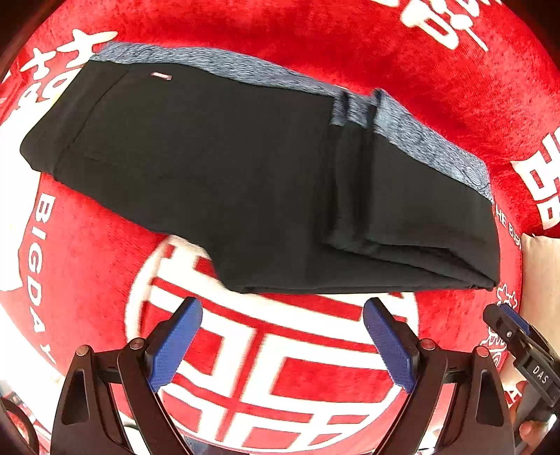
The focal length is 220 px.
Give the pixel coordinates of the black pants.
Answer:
(245, 182)

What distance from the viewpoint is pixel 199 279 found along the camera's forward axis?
0.17 m

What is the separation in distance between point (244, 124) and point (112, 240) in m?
0.16

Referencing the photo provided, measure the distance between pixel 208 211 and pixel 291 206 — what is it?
2.65 inches

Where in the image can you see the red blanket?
(315, 46)

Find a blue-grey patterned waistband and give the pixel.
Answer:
(413, 140)

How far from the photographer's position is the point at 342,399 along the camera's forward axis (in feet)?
0.57

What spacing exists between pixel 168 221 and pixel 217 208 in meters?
0.04

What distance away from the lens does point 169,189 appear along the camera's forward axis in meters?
0.16

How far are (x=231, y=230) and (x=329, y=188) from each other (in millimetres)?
89

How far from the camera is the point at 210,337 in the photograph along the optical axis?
16.2 cm

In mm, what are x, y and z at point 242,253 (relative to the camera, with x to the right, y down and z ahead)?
(-30, 13, 167)

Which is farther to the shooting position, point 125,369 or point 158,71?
point 158,71

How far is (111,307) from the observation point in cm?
15.2

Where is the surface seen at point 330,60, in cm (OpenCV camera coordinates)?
(5.7, -20.6, 18.4)

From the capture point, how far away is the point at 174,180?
164 millimetres

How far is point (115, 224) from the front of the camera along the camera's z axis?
0.16 m

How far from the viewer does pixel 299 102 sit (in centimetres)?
18.4

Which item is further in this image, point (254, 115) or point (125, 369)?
point (254, 115)
